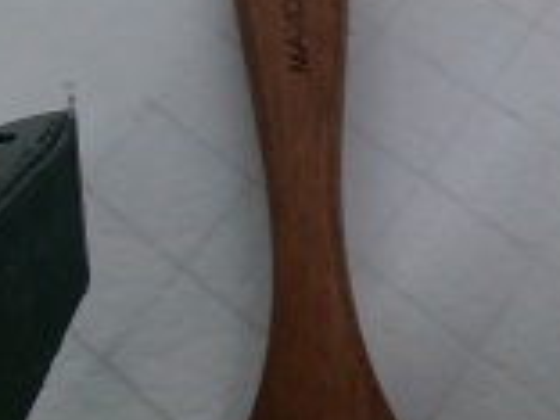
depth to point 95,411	5.1 inches.
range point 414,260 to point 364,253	0.3 inches.
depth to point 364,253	5.4 inches.
